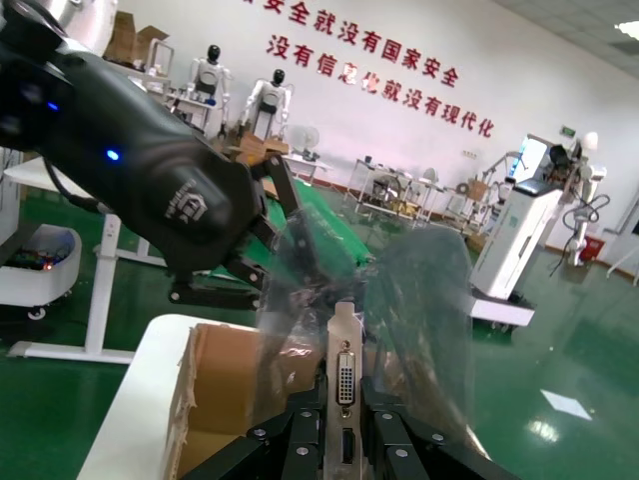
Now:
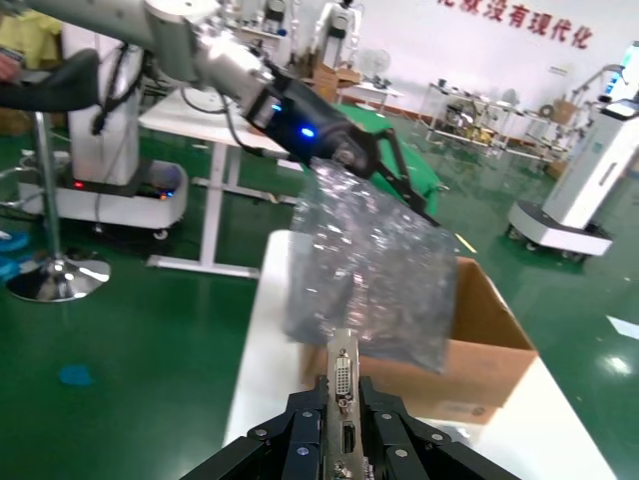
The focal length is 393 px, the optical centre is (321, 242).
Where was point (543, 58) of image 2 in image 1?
[456, 143]
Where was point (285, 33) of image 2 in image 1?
[214, 103]
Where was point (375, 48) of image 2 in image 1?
[305, 125]
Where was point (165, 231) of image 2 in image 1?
[43, 310]
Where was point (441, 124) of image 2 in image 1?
[369, 197]
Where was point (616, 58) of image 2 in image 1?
[515, 146]
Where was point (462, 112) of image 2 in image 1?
[388, 187]
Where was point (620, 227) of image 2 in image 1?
[537, 296]
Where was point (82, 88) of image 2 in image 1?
out of view
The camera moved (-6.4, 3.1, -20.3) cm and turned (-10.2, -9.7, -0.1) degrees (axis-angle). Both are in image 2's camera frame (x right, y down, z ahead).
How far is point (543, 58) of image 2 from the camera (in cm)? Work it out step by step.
In image 1: (456, 143)
Lens distortion: small
Corrected for the turn = (456, 143) rotated by (10.2, 9.7, 0.1) degrees = (549, 53)
Disparity in x = 549 - 543 = 6 px, too small to triangulate
Estimated depth ≈ 635.1 cm
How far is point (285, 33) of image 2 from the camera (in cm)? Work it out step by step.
In image 1: (214, 103)
Lens distortion: small
Corrected for the turn = (214, 103) rotated by (10.2, 9.7, 0.1) degrees = (278, 24)
Disparity in y = 24 - 33 = -9 px, too small to triangulate
Estimated depth ≈ 423.3 cm
